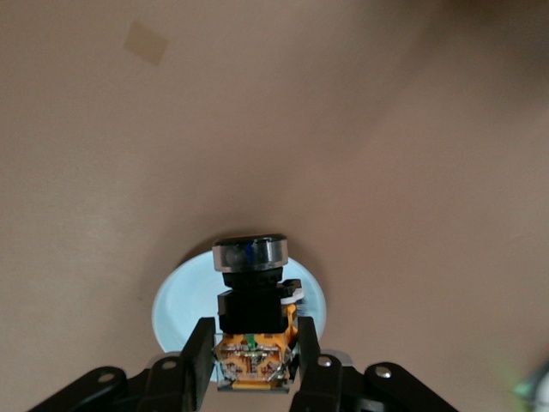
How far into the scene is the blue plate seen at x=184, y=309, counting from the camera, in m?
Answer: 0.372 m
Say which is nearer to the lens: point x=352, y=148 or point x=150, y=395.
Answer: point x=150, y=395
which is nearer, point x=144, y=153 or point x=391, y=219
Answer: point x=144, y=153
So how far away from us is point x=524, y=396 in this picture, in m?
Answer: 0.499 m
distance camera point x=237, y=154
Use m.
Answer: 0.316 m
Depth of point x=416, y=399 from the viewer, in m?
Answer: 0.094 m
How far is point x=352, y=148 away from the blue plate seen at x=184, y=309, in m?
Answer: 0.252 m
